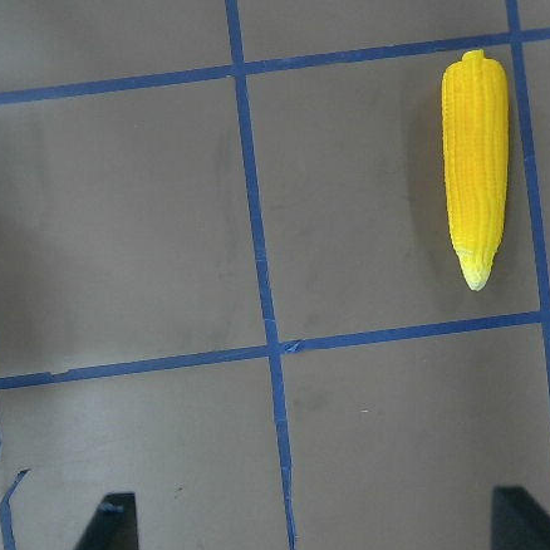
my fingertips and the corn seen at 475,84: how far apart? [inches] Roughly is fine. about 15 in
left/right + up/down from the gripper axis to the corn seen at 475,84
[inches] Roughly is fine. right 6 in, up 7 in
